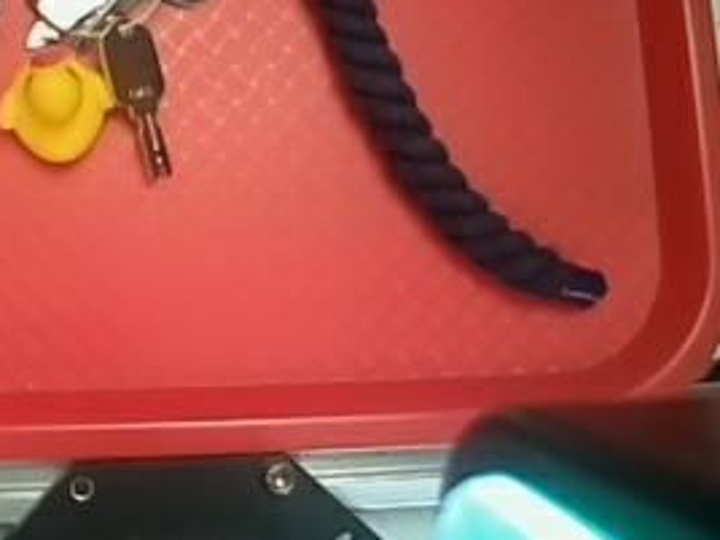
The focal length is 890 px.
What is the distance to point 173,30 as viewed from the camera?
0.284 m

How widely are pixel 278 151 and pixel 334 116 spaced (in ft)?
0.073

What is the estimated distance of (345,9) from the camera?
288 mm

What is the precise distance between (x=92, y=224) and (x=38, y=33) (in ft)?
0.214

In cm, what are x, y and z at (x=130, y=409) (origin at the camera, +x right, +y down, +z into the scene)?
(-7.0, 4.5, 27.5)

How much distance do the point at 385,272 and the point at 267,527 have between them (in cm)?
9.0

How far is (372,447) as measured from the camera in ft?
0.966

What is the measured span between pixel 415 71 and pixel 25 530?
0.631ft

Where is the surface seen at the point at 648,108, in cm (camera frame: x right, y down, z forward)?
(9.8, -5.5, 32.9)

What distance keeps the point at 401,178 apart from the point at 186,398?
0.099 metres

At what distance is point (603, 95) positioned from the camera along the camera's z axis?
326 millimetres

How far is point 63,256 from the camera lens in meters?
0.276

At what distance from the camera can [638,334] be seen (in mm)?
326

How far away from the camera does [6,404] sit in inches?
10.56

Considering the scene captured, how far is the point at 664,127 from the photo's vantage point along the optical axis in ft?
1.074

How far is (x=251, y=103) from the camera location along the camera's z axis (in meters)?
0.292

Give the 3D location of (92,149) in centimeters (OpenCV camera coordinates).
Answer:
(-8.4, -3.8, 27.8)

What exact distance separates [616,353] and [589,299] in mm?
24
